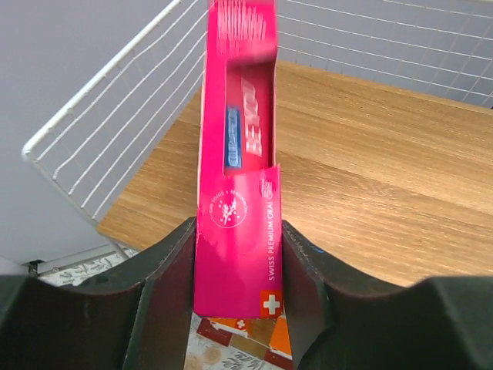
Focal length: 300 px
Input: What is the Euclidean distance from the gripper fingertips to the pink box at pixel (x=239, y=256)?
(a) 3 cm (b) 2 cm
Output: a
